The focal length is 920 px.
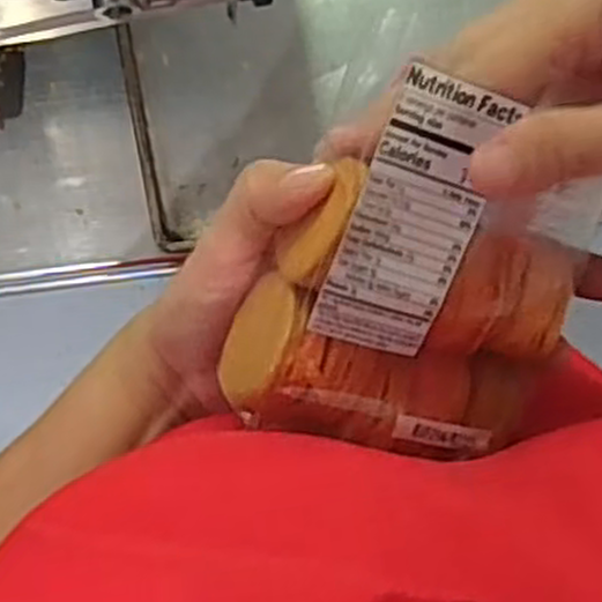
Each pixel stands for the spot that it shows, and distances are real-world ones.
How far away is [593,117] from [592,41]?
0.02 m

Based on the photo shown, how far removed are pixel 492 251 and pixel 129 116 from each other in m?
0.31

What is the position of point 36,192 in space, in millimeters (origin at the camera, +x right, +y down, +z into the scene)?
(-155, -65, 539)

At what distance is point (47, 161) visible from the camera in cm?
53.7

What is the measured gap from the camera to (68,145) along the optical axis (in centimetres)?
53.5

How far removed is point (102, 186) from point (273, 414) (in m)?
0.30

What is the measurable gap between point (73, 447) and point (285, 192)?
0.13 meters

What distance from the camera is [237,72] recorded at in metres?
0.54

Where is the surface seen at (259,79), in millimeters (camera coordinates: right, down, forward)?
(-25, -133, 541)

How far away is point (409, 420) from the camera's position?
28.0 cm

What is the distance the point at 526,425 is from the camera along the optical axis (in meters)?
0.30

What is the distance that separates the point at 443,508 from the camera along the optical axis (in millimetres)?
225

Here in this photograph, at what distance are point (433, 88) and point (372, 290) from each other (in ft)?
0.19

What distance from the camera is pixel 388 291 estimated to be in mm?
260

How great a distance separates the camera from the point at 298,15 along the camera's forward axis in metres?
0.55

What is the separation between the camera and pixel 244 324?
285mm

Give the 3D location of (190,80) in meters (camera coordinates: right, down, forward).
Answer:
(-0.065, -0.131, 0.535)
